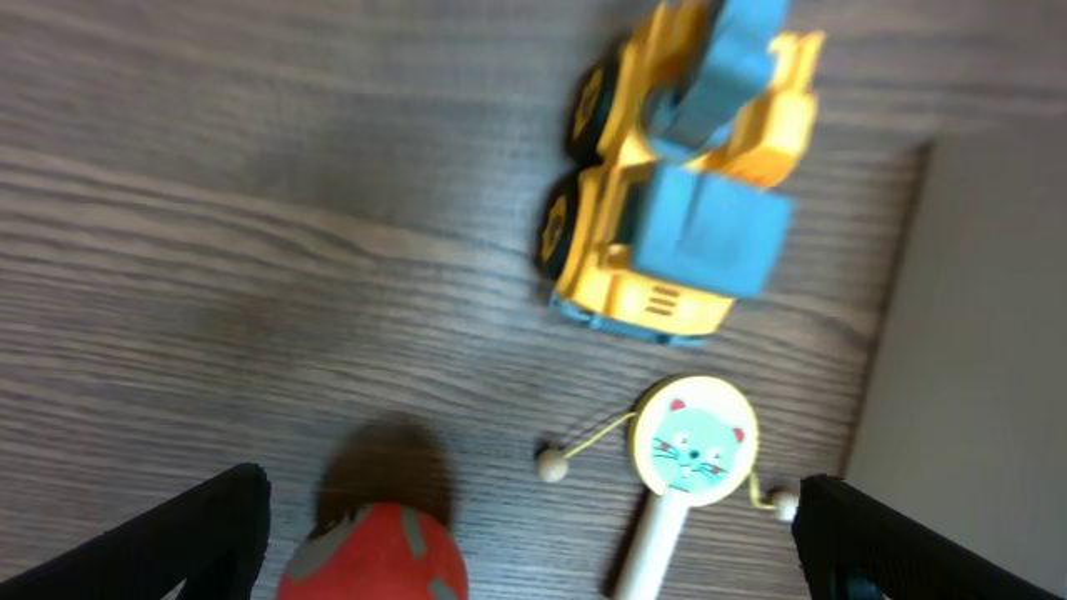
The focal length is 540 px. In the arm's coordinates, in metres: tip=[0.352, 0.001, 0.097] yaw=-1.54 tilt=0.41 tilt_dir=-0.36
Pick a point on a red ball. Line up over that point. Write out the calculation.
Red ball: pixel (387, 557)
Spot straight below the gripper: (486, 370)
Error right in the picture: about -0.031 m
Error up in the picture: about -0.045 m
Picture right, in the arm's axes = (cos(yaw), sin(yaw)) = (cos(-1.54), sin(-1.54)) = (0.031, -1.000)
Picture up, in the arm's axes = (-sin(yaw), cos(yaw)) = (1.000, 0.031)
Move = error right * picture right + error up * picture up = -0.031 * (0.031, -1.000) + (-0.045) * (1.000, 0.031) = (-0.046, 0.030) m
Goal = tip + move = (0.352, 0.001) + (-0.046, 0.030) = (0.306, 0.031) m
Distance to move = sqrt((-0.046)^2 + 0.030^2) = 0.055 m
Lined up already (within 0.02 m)? 0.055 >= 0.02, so no
